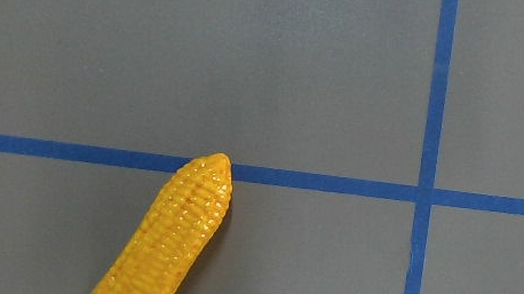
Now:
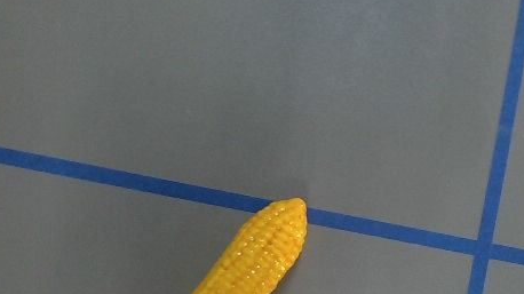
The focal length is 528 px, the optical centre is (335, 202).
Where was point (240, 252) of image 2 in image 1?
[158, 213]
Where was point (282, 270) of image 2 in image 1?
[205, 229]
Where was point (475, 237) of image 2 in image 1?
[415, 183]
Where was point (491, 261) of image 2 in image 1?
[434, 207]
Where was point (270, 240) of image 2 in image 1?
[189, 198]
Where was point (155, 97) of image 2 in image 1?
[60, 55]
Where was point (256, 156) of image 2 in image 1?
[176, 111]
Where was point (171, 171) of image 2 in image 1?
[84, 133]
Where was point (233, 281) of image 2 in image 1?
[152, 245]
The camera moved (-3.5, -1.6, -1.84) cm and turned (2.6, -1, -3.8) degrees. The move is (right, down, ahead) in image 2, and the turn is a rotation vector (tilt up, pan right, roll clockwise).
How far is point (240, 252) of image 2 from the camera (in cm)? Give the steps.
Same point in image 1: (158, 213)
Lens distortion: small
Without the rotation = (158, 213) rotated by (-2.6, 1, 3.8) degrees = (167, 225)
Shift in x = 167 − 240 = -73 px
Pixels from centre = 167 − 335 = -168 px
Depth = (focal length × move right − pixels from centre × move ahead) / shift = (528 × (-3.5) − (-168) × (-1.84)) / (-73) = (-1848 − 309.12) / (-73) = -2157.12 / (-73) = 29.5 cm
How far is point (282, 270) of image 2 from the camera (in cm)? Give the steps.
Same point in image 1: (205, 229)
Lens distortion: small
Without the rotation = (205, 229) rotated by (-2.6, 1, 3.8) degrees = (212, 245)
Shift in x = 212 − 282 = -70 px
Pixels from centre = 212 − 335 = -123 px
Depth = (focal length × move right − pixels from centre × move ahead) / shift = (528 × (-3.5) − (-123) × (-1.84)) / (-70) = (-1848 − 226.32) / (-70) = -2074.32 / (-70) = 29.6 cm
